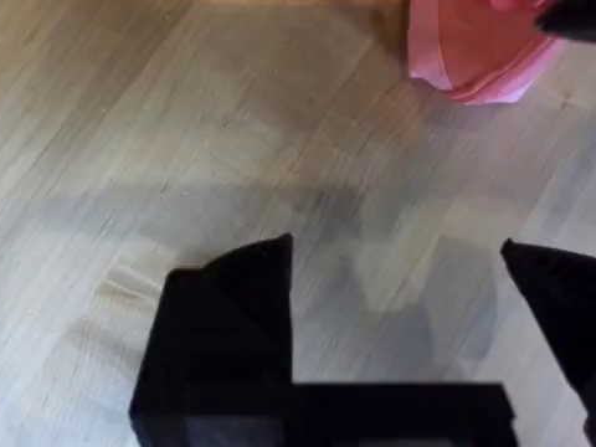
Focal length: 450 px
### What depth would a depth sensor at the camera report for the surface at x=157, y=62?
24.2 cm

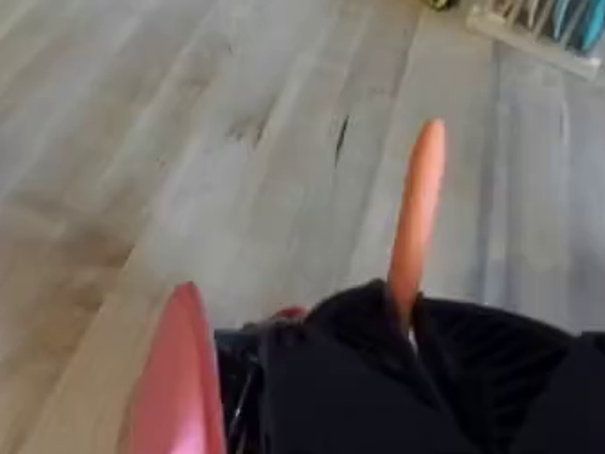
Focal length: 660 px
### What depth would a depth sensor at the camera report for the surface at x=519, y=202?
50.6 cm

